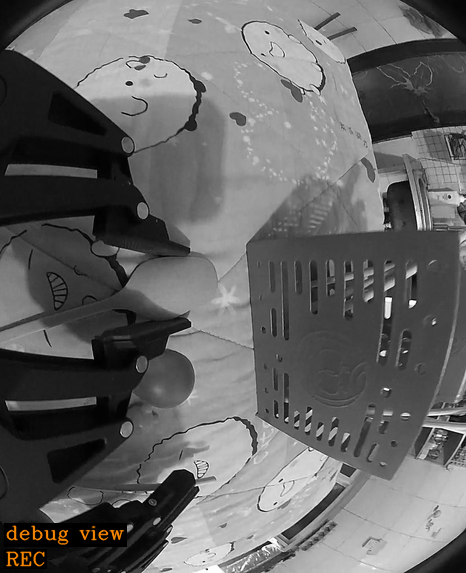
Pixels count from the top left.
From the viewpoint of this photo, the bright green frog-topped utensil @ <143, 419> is 10.8 cm away.
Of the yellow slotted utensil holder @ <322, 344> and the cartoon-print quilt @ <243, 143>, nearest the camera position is the yellow slotted utensil holder.
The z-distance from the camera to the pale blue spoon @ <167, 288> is 10.9 cm.
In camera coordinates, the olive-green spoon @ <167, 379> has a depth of 11.9 cm.
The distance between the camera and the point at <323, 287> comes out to 10.9 cm.
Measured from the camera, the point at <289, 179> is 16.3 cm away.
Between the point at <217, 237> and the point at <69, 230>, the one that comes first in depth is the point at <69, 230>.
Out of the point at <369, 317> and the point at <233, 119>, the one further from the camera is the point at <233, 119>.
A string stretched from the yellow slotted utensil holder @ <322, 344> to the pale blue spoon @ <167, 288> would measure 8.8 cm.
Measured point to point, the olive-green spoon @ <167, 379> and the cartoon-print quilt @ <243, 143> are 16.7 cm apart.
